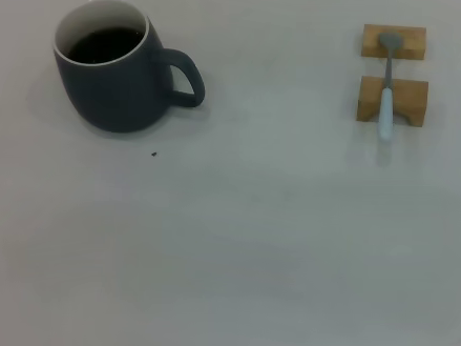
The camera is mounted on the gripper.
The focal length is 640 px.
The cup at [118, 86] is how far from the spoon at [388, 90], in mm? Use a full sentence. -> A straight line from the spoon at [388, 90] to the cup at [118, 86] would be 227 millimetres long.
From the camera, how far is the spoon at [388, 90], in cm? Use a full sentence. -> In camera coordinates, the spoon at [388, 90] has a depth of 54.8 centimetres.
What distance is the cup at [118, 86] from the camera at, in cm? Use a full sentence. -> The cup at [118, 86] appears at a camera distance of 53.5 centimetres.
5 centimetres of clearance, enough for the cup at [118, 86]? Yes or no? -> No
